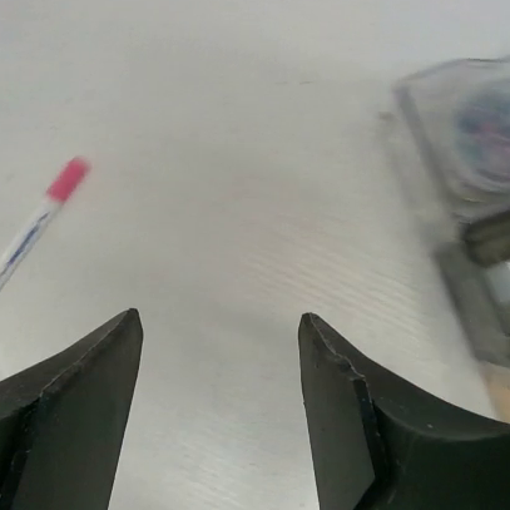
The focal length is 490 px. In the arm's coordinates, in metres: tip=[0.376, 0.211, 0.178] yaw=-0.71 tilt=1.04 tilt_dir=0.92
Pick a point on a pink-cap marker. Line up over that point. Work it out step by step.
Pink-cap marker: pixel (59, 192)
Spot straight below the gripper: (256, 333)
Error right in the image ≈ -0.130 m
Error up in the image ≈ 0.091 m
Image right, in the arm's axes = (cos(yaw), sin(yaw)) = (cos(-0.71), sin(-0.71)) = (0.758, -0.652)
Image up, in the arm's axes = (-sin(yaw), cos(yaw)) = (0.652, 0.758)
Move = error right × image right + error up × image up = -0.130 × (0.758, -0.652) + 0.091 × (0.652, 0.758) = (-0.039, 0.154) m
New position = tip + move = (0.376, 0.211) + (-0.039, 0.154) = (0.337, 0.365) m
Length of the move = √((-0.039)² + 0.154²) = 0.159 m
Lined up already (within 0.02 m)? 0.159 ≥ 0.02, so no
